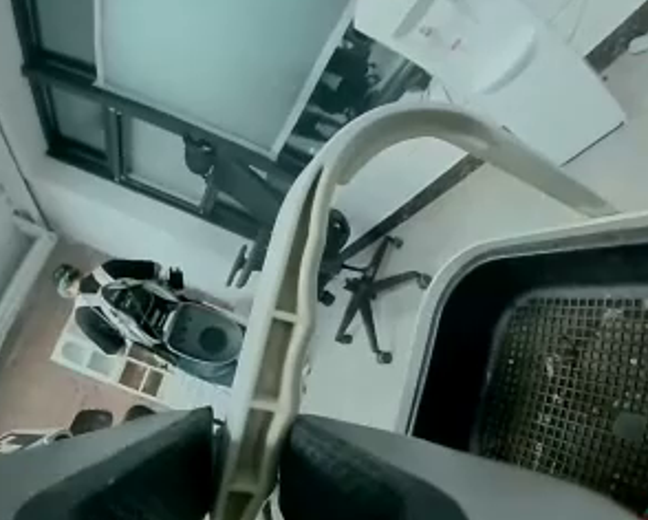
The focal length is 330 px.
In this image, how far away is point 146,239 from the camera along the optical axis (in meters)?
2.694

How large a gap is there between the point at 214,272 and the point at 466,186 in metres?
2.288

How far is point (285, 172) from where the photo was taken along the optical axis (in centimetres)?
209.8

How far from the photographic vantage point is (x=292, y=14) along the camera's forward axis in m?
1.301

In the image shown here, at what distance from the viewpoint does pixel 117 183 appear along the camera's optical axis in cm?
242.5

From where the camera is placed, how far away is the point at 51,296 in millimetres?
2602

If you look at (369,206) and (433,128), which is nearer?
(433,128)

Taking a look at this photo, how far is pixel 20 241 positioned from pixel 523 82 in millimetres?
4026

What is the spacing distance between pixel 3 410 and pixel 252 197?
10.298 feet

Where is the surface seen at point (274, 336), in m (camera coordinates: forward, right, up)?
(0.097, -0.014, -0.023)

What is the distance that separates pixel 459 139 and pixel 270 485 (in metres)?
0.144

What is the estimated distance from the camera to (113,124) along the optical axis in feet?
6.093

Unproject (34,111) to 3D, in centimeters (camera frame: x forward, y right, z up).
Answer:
(177.6, -211.3, 114.9)

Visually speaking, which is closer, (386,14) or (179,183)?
(386,14)

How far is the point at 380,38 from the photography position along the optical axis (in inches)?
31.25

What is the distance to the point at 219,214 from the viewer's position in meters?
2.750

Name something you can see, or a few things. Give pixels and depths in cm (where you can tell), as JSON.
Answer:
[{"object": "handle", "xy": [270, 291], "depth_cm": 9.8}, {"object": "container", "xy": [646, 358]}]

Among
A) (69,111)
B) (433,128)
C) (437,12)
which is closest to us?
(433,128)
